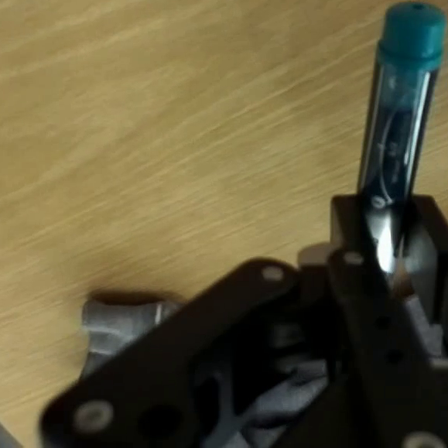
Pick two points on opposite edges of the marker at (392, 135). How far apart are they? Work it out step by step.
Physical size: about 1.5 cm
Edge pixels: (365, 130), (422, 142)
Size in pixels = sqrt((422 - 365)^2 + (142 - 130)^2) = 58 px
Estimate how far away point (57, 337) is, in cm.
34.8
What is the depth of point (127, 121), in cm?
26.9
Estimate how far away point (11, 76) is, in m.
0.25
